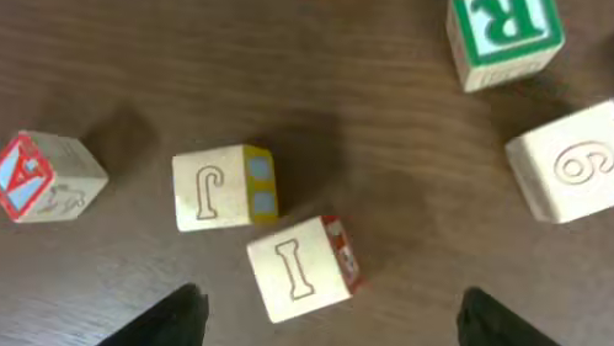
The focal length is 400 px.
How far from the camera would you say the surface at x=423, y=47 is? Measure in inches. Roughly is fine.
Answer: around 6 inches
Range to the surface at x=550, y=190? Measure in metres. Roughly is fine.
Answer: around 0.12 metres
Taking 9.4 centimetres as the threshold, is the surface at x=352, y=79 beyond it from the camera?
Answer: yes
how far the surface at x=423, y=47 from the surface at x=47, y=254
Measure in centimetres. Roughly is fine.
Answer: around 21 centimetres
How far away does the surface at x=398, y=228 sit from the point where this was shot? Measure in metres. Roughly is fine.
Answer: around 0.16 metres
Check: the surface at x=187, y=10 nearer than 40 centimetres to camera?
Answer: yes
